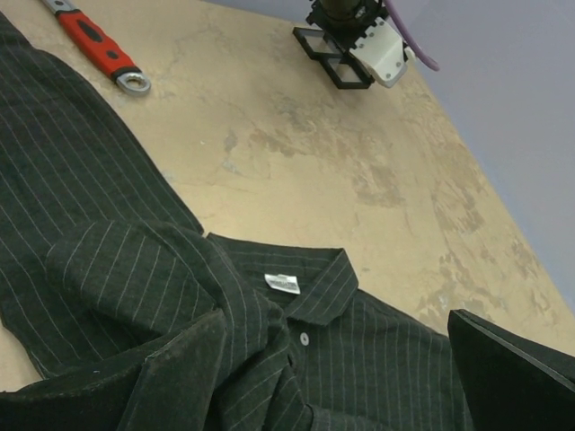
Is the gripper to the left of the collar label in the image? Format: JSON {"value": false}
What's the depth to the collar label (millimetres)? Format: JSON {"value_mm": 381}
